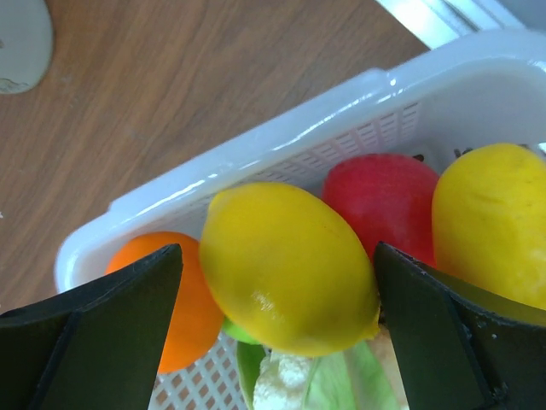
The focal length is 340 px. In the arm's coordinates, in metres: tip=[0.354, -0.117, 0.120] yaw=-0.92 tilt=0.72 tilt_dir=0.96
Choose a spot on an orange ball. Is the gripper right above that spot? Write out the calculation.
Orange ball: pixel (198, 318)
Where the gripper would land: (276, 250)
Error right in the image ≈ -0.042 m
Error up in the image ≈ -0.041 m
Image right, in the arm's axes = (cos(yaw), sin(yaw)) = (cos(-0.92), sin(-0.92)) = (0.606, -0.796)
Image up, in the arm's axes = (-sin(yaw), cos(yaw)) = (0.796, 0.606)
Move = error right × image right + error up × image up = -0.042 × (0.606, -0.796) + (-0.041) × (0.796, 0.606) = (-0.058, 0.009) m
Target = tip + move = (0.354, -0.117) + (-0.058, 0.009) = (0.296, -0.108) m
Length of the move = √((-0.058)² + 0.009²) = 0.059 m
Lined up (within 0.02 m)? 0.059 ≥ 0.02, so no
